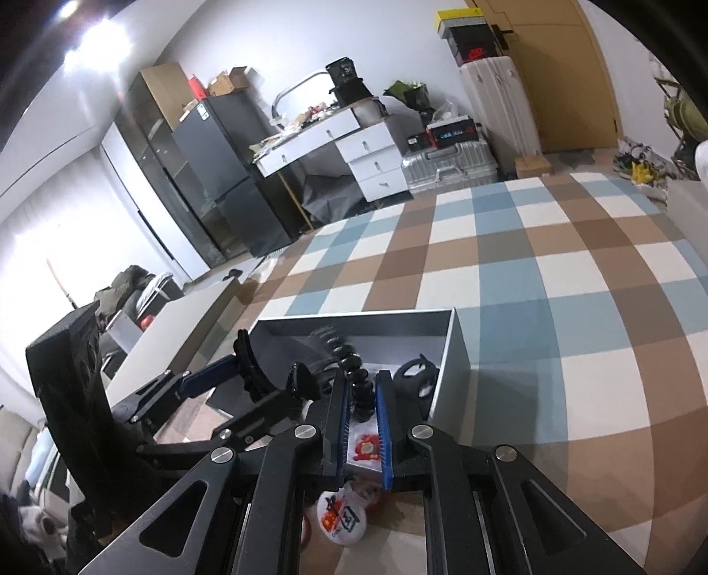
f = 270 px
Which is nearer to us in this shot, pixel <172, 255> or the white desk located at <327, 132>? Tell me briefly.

The white desk located at <327, 132> is closer.

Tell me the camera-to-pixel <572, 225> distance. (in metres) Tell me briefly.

0.25 m from the camera.

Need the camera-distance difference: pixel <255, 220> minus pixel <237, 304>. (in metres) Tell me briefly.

1.55 m more distance.

